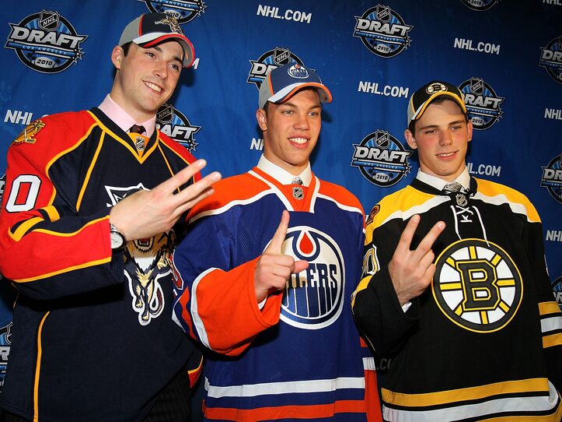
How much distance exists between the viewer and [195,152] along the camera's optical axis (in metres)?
2.27

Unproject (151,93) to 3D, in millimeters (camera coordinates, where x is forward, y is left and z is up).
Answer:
(1683, 465, 421)

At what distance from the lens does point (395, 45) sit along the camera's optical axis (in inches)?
101

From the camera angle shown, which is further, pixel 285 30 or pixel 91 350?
pixel 285 30

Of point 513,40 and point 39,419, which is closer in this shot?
point 39,419

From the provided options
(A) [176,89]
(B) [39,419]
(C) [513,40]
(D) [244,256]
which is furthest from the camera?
(C) [513,40]

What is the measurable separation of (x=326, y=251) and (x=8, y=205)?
103cm

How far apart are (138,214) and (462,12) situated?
2.34 meters

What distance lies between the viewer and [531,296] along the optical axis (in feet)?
5.85

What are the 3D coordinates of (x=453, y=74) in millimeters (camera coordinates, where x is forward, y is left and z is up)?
(2650, -967, 765)

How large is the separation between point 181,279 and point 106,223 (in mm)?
431

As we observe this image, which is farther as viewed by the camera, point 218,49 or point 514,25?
point 514,25

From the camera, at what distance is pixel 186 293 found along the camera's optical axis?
4.96 feet

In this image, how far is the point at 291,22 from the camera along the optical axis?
242 centimetres

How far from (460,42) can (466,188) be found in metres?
1.17

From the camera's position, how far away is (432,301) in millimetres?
1737

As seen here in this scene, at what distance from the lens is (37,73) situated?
2086mm

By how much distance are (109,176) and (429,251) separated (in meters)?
1.08

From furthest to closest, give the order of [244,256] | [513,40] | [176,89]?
[513,40]
[176,89]
[244,256]

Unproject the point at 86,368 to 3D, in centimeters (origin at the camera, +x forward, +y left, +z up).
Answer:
(144, 60, -49)

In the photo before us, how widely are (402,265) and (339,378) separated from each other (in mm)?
496

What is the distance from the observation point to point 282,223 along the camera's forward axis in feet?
4.55

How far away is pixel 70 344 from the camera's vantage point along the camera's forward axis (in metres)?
1.44
